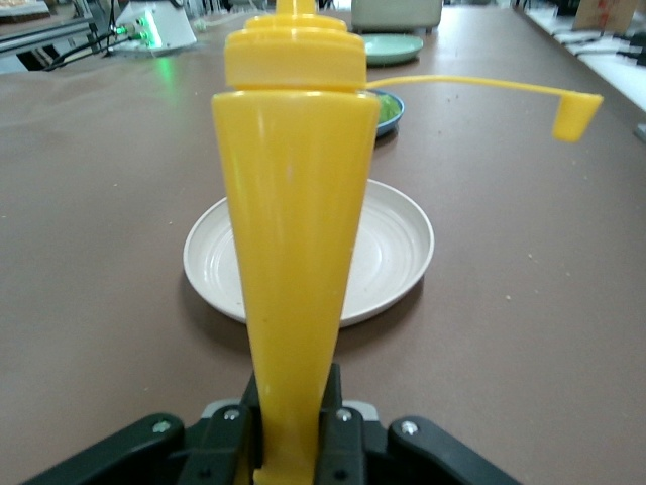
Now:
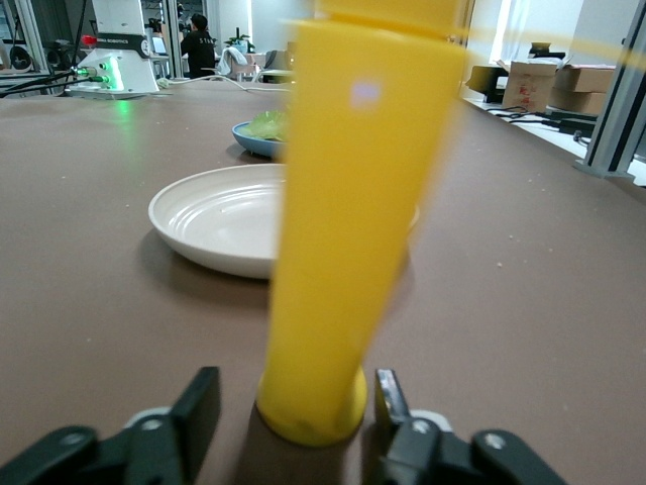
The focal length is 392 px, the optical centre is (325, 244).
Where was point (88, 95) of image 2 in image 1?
[130, 53]
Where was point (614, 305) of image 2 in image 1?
[613, 353]
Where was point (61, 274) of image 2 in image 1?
[120, 314]
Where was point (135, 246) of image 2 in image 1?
[178, 278]
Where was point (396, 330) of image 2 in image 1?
[393, 384]
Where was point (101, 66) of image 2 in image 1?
[138, 22]
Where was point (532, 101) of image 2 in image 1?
[612, 16]
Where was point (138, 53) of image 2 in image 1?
[171, 3]
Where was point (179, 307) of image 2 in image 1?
[213, 354]
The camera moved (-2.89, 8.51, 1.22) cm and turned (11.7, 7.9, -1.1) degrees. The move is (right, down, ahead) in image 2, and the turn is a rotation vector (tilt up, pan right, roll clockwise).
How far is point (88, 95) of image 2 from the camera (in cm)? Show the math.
Same point in image 1: (130, 53)
Lens distortion: small
Corrected for the turn = (130, 53) rotated by (-11.7, -7.9, 1.1) degrees = (79, 130)
Disparity in y = 130 − 95 = 35 px
Pixels from centre = 130 − 244 = -114 px
Depth = (focal length × move down − pixels from centre × move ahead) ÷ disparity = (392 × 8.51 − (-114) × 1.22) ÷ 35 = (3335.92 − (-139.08)) ÷ 35 = 3475 ÷ 35 = 99.3 cm
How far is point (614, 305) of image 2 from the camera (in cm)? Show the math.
Same point in image 1: (613, 353)
Lens distortion: small
Corrected for the turn = (613, 353) rotated by (-11.7, -7.9, 1.1) degrees = (553, 437)
Disparity in y = 437 − 305 = 132 px
Pixels from centre = 437 − 244 = 193 px
Depth = (focal length × move down − pixels from centre × move ahead) ÷ disparity = (392 × 8.51 − 193 × 1.22) ÷ 132 = (3335.92 − 235.46) ÷ 132 = 3100.46 ÷ 132 = 23.5 cm
